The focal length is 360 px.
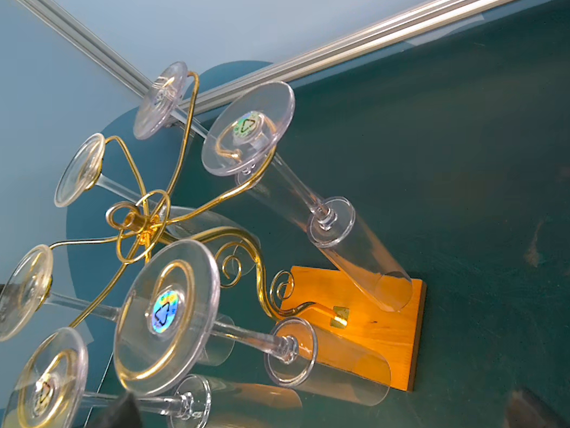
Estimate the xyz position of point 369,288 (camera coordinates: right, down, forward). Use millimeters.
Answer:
(82, 65, 341)

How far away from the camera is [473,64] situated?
1.765 feet

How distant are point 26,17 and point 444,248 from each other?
3.030ft

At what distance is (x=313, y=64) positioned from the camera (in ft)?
2.31

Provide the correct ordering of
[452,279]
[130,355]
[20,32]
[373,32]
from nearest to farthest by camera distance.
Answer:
[130,355]
[452,279]
[373,32]
[20,32]

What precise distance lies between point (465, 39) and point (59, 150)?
83.7 cm

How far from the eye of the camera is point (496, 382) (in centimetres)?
36.4

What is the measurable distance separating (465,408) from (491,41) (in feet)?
1.60

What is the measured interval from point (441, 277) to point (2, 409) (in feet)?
2.70

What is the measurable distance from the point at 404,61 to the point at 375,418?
0.54 metres

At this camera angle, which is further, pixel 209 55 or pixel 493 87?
pixel 209 55

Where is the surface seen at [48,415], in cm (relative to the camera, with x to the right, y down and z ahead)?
(-12.8, 10.2, 21.6)

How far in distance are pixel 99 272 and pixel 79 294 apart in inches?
2.25

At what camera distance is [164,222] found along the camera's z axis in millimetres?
269

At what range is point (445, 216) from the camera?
1.539 feet

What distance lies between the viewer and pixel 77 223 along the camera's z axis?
2.800ft

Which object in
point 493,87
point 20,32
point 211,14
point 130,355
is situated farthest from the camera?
point 20,32

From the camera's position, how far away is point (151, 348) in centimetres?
18.4

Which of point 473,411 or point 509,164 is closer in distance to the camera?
point 473,411

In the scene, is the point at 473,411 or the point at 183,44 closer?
the point at 473,411

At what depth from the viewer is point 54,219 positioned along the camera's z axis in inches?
32.29

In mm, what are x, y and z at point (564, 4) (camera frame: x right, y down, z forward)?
(402, -280, 479)

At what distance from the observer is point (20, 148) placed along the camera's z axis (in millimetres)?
781
